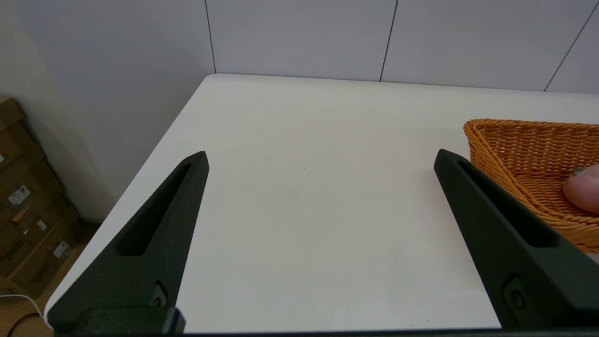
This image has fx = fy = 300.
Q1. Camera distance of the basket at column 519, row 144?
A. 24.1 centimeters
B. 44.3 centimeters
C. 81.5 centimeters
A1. B. 44.3 centimeters

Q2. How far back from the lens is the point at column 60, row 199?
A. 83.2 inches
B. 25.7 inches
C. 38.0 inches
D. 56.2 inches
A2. C. 38.0 inches

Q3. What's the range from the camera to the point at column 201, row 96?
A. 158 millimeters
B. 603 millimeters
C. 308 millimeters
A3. B. 603 millimeters

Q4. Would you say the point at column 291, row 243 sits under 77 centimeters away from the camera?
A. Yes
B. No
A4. A. Yes

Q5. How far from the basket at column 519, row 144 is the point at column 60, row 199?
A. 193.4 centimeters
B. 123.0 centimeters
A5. B. 123.0 centimeters

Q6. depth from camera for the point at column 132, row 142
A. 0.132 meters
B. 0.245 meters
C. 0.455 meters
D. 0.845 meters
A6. D. 0.845 meters

